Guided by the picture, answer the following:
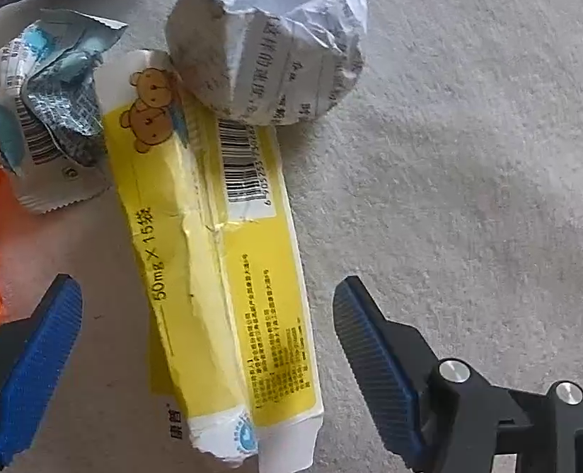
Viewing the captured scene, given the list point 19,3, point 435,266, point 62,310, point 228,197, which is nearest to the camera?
point 62,310

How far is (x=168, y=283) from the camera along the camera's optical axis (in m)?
0.103

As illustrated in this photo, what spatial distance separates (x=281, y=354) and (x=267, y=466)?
4.3 cm

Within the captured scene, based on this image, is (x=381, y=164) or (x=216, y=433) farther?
(x=381, y=164)

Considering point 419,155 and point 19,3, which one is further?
point 19,3

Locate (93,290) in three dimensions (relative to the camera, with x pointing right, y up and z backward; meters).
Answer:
(-0.080, -0.024, -0.165)

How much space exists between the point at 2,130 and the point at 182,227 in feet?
0.357

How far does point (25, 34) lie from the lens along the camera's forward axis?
0.501 feet

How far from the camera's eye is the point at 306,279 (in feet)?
0.498

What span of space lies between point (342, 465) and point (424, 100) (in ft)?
0.440

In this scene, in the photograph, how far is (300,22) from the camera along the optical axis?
0.344ft

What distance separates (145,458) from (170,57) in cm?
14.9

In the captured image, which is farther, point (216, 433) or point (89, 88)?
point (89, 88)

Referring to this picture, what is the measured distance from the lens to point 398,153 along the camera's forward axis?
0.497 feet

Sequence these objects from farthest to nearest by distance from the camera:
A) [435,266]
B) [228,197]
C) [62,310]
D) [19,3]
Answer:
[19,3] → [435,266] → [228,197] → [62,310]

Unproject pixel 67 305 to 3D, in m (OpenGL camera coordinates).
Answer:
(-0.058, -0.020, -0.103)

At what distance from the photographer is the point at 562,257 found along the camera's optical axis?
0.446ft

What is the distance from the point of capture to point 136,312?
16.1 cm

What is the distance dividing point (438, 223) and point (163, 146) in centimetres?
9.5

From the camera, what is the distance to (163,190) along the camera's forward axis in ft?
0.343

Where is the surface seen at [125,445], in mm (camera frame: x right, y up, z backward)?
(-63, -88, -155)

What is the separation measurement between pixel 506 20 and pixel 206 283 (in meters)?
0.155

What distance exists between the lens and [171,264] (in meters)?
0.103
